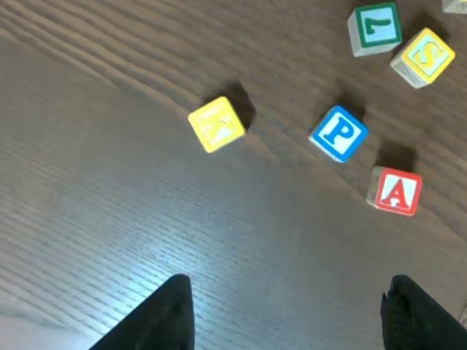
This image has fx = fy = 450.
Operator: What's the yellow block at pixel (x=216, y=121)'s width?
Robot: around 30 mm
